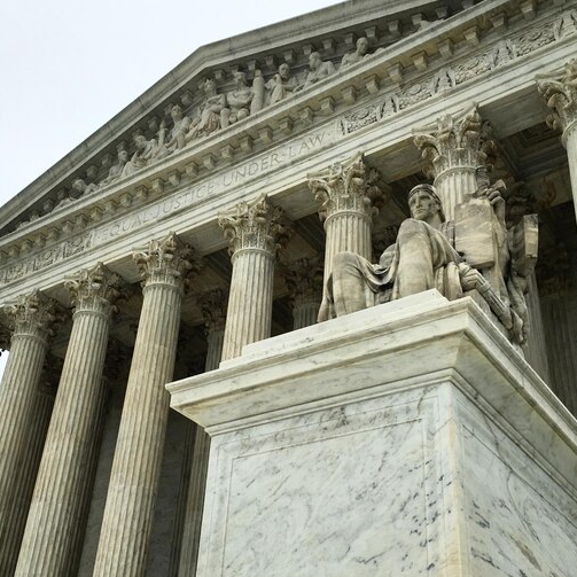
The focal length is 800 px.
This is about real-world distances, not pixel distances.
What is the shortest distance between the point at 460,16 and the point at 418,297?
13.1 metres

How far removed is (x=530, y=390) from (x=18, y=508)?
70.3ft

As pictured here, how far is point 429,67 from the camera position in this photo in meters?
17.5

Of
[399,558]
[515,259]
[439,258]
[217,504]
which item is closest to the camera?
[399,558]

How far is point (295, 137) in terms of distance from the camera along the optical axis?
63.2 ft

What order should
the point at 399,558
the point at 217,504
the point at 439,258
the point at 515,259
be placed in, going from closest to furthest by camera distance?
the point at 399,558 → the point at 217,504 → the point at 439,258 → the point at 515,259

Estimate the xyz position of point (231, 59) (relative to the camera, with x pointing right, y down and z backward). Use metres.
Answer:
(-1.60, -6.40, -22.03)

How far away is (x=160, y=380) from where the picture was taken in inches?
744

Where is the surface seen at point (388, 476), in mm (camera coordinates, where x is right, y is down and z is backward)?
(564, 1065, -4559)

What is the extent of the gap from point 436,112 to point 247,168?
17.4ft

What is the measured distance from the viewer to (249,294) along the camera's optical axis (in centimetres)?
1799

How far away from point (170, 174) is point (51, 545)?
32.0ft

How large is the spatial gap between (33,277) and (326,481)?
20.4m

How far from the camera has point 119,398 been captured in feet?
88.2

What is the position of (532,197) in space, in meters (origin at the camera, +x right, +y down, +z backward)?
(5.56, -2.07, -18.27)

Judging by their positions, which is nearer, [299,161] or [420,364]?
[420,364]

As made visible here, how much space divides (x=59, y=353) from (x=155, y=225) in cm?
767

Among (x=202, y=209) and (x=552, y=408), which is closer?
(x=552, y=408)

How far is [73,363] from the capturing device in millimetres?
20509

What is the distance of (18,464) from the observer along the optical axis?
71.7ft

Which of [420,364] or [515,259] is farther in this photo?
[515,259]

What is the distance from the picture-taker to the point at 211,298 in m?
23.4

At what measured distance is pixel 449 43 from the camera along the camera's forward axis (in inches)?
672
